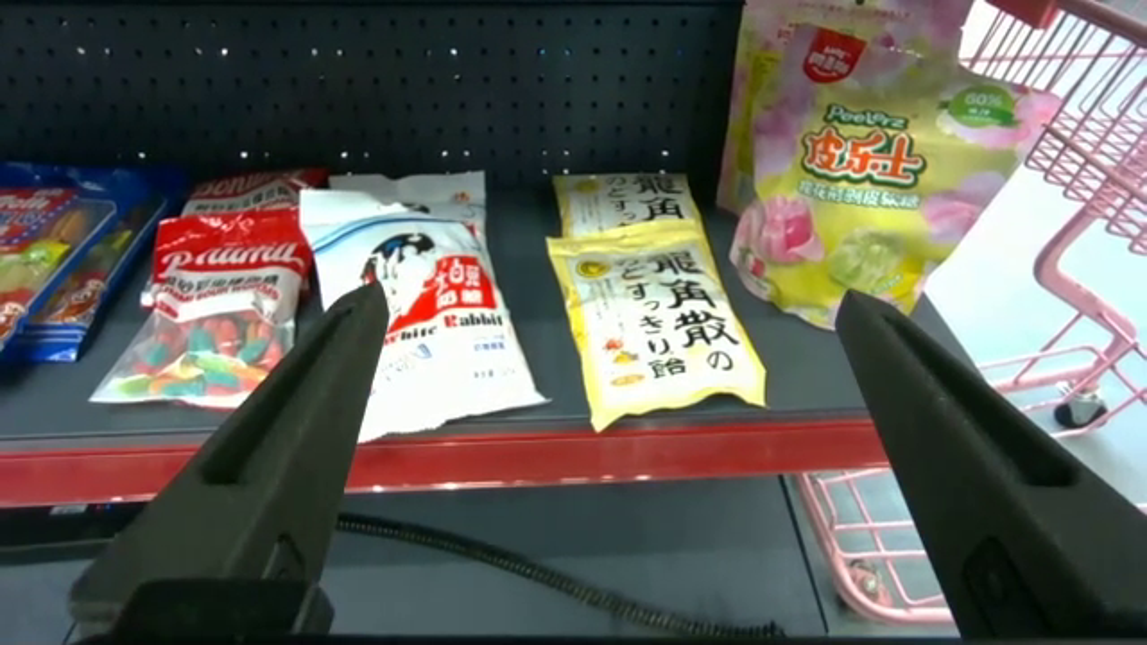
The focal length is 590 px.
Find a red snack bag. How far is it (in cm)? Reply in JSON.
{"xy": [212, 339], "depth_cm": 38.1}
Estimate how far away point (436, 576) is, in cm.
65.0
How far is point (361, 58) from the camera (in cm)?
46.1
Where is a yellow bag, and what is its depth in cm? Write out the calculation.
Position in the image: (664, 341)
Edge pixels: (575, 342), (728, 304)
Span in the image = sqrt((728 - 575)^2 + (342 - 304)^2) = 158 px
Actual span: about 11.2 cm
Distance = focal length * actual span / span in the image = 590 * 11.2 / 158 = 41.8 cm
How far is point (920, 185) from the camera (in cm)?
35.8
